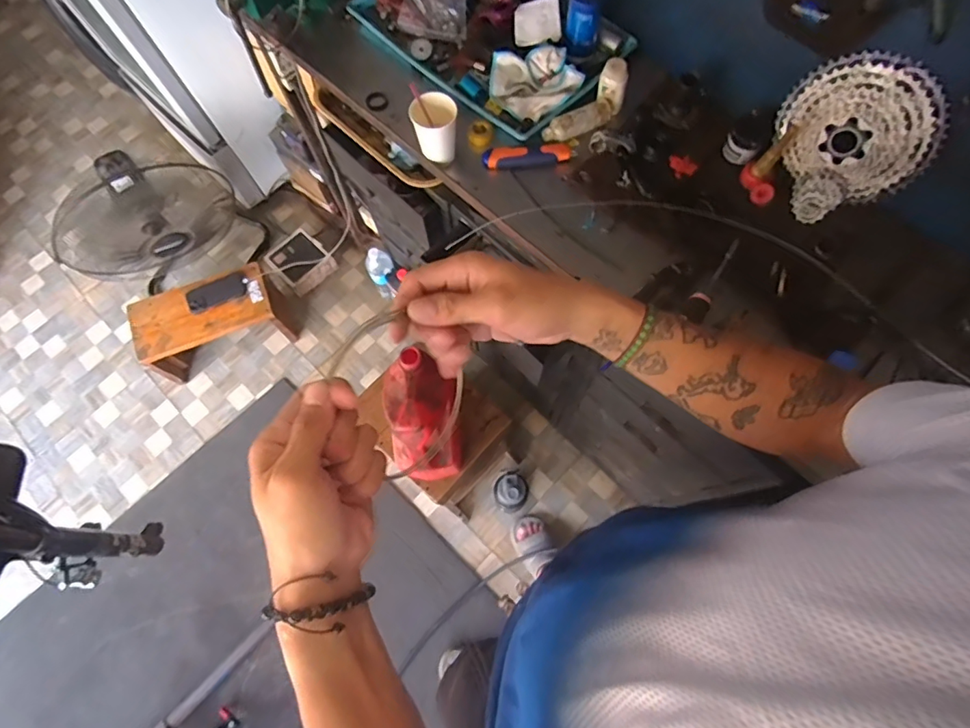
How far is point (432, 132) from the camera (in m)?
0.750
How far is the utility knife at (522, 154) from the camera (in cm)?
81.3
